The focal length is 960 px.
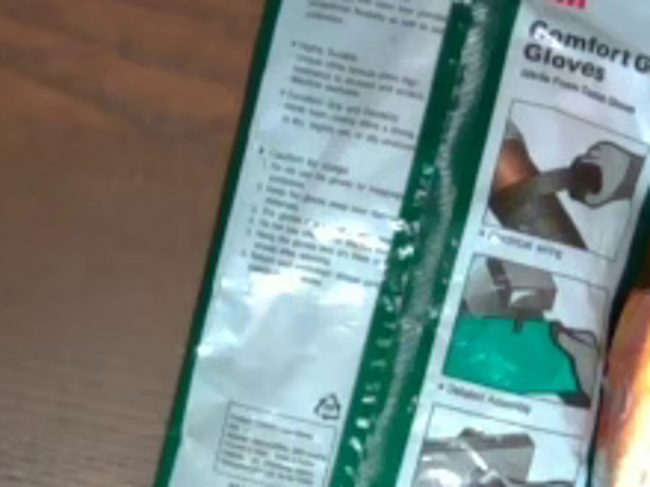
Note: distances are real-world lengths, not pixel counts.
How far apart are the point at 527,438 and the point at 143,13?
17.7 cm

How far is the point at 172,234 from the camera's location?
304 millimetres

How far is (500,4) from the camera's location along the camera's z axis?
0.296m

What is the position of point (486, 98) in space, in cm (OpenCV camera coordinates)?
(4.8, -4.3, 29.4)

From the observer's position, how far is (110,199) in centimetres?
30.2

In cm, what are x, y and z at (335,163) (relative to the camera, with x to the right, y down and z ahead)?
(0.3, -2.4, 29.6)

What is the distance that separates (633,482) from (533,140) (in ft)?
0.342

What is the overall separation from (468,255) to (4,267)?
0.145 m

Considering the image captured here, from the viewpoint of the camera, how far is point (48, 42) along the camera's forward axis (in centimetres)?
30.0

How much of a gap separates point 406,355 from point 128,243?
0.094 m

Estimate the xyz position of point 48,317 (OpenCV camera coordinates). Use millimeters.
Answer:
(-88, 24, 302)

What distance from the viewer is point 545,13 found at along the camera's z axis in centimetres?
29.7

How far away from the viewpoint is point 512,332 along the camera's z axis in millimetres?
292

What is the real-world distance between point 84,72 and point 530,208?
0.470ft

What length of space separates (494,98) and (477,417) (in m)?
0.097

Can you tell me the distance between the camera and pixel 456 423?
0.962 ft

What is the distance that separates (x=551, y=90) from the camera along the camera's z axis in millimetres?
295

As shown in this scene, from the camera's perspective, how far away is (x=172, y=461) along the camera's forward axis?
0.298 meters
